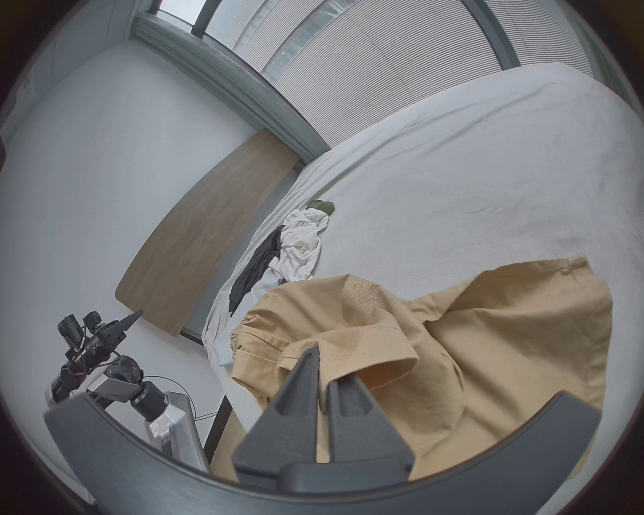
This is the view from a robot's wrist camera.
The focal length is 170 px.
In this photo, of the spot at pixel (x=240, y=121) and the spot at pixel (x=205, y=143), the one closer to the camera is the spot at pixel (x=205, y=143).
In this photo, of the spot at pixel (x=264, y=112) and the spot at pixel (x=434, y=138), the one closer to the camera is the spot at pixel (x=434, y=138).
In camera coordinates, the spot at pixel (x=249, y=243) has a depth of 1034 millimetres.
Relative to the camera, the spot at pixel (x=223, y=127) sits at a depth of 1002 millimetres.
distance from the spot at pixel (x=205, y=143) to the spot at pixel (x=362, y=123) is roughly 1101 millimetres
